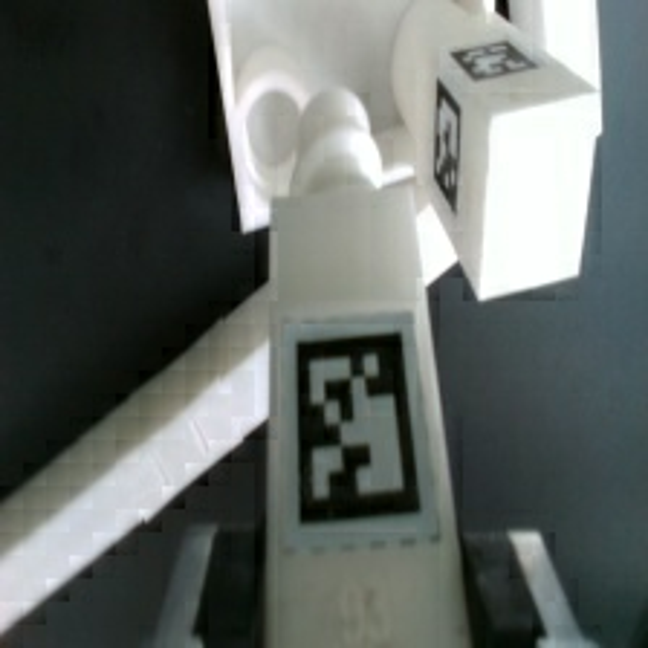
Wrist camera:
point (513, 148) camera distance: 11.9 cm.
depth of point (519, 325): 24.9 cm.
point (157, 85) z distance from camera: 18.6 cm.
